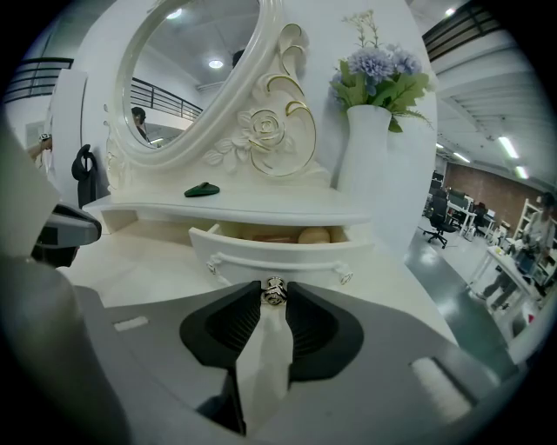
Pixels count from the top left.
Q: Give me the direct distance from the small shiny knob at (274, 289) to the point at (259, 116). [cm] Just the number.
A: 24.2
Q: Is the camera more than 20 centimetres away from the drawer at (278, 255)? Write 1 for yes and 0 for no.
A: 0
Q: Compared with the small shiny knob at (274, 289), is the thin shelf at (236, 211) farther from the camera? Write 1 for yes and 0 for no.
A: 1
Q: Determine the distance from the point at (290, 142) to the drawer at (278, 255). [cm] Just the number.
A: 18.3
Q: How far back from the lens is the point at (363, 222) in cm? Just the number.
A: 12.8
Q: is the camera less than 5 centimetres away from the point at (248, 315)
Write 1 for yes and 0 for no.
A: 0
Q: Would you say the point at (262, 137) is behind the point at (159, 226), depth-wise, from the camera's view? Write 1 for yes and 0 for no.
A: 0
